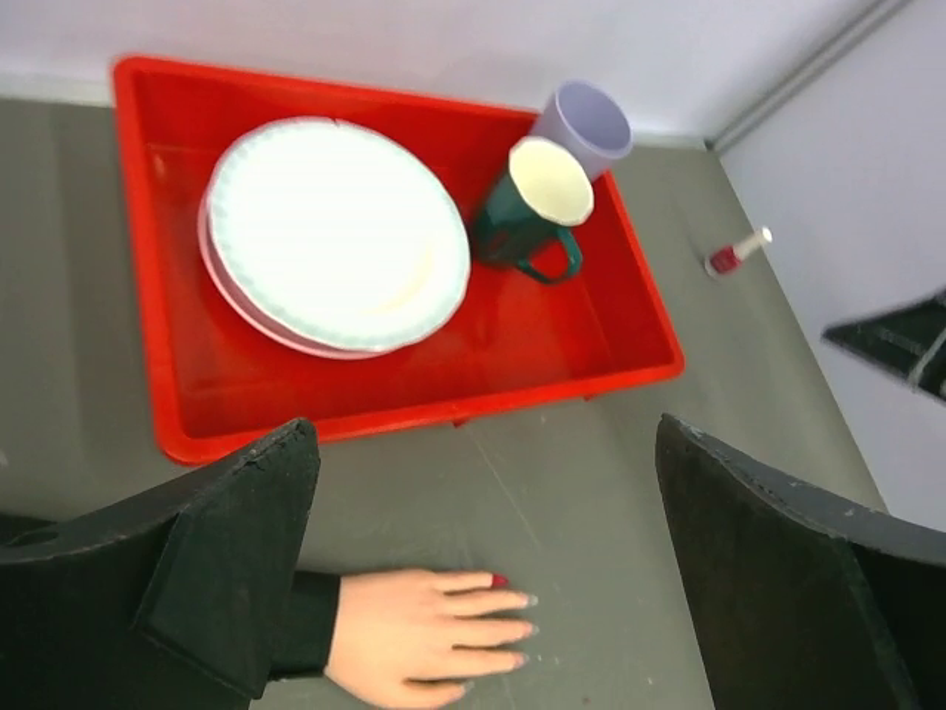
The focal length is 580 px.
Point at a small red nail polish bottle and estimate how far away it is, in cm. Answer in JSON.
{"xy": [736, 253], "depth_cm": 72.7}
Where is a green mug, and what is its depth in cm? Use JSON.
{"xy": [529, 207], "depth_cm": 47.2}
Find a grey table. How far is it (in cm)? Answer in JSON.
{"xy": [591, 503], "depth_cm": 52.9}
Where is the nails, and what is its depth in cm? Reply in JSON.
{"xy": [498, 582], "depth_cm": 44.1}
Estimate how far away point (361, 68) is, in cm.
54.9
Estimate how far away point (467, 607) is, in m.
0.412
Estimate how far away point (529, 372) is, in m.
0.548
